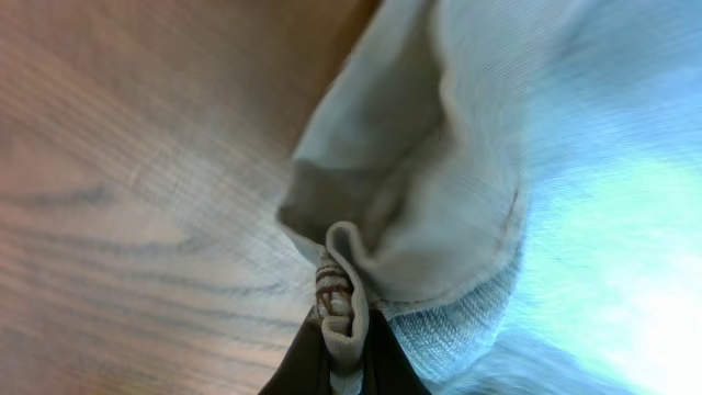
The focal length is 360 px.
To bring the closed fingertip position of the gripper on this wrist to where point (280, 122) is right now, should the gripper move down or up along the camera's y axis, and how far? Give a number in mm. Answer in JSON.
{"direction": "up", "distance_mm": 55}

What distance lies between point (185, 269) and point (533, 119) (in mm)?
114

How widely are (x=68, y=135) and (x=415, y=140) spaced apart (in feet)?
0.32

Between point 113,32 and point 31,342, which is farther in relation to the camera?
point 31,342

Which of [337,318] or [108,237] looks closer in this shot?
[337,318]

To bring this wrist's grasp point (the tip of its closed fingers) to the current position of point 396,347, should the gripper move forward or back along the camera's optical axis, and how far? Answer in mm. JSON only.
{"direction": "back", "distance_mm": 25}

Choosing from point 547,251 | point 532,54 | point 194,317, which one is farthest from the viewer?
point 194,317

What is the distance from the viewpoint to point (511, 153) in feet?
0.28

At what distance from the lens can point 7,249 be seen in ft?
0.39

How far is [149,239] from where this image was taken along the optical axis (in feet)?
0.38

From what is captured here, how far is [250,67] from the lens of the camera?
3.59 inches

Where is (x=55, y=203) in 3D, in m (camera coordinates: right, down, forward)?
(-0.092, 0.002, 0.109)

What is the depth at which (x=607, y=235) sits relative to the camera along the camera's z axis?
3.79 inches

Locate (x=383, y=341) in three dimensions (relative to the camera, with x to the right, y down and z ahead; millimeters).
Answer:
(6, 29, 73)

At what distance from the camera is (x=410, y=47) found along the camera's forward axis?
2.94 inches

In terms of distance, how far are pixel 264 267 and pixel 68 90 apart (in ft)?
0.24

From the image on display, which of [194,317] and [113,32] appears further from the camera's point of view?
[194,317]

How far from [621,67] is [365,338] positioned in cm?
8.1

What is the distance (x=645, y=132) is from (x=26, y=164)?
6.55 inches

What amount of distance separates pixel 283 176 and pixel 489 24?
0.213 ft

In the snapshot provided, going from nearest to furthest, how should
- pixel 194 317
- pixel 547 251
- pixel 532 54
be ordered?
pixel 532 54, pixel 547 251, pixel 194 317

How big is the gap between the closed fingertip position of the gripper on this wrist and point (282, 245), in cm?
3.5

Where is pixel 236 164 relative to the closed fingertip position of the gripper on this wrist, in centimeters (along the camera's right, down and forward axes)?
(-3.3, -4.4, 0.8)

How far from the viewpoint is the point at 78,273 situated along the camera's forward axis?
12.2cm

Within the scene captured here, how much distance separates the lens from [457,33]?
73mm

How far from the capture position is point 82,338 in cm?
13.6

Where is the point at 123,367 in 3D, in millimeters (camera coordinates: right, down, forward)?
(-93, 68, 142)
